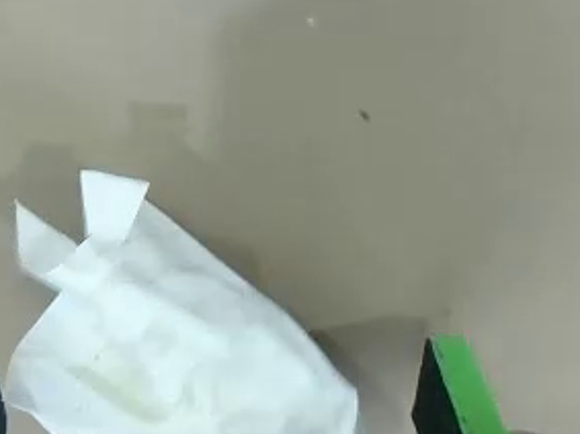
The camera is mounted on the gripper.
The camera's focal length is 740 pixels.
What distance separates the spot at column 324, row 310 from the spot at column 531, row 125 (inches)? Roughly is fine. Close to 2 inches.
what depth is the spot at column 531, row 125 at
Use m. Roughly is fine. 0.13 meters from the camera.
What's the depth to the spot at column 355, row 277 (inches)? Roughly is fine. It's about 6 inches away.
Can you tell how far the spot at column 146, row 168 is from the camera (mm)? 137 millimeters.
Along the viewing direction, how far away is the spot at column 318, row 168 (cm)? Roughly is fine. It's roughly 13 centimeters from the lens.
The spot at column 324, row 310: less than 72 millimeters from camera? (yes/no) No
